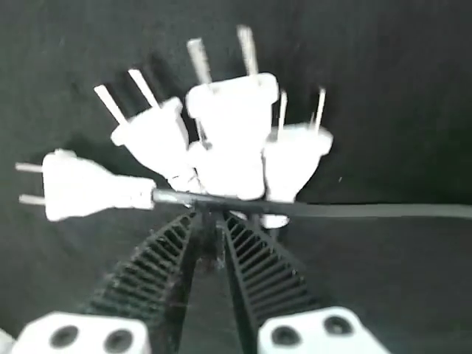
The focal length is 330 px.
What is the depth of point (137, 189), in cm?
12.2
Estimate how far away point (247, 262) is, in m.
0.101
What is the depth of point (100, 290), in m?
0.088
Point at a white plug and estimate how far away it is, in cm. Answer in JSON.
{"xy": [81, 188], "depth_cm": 12.3}
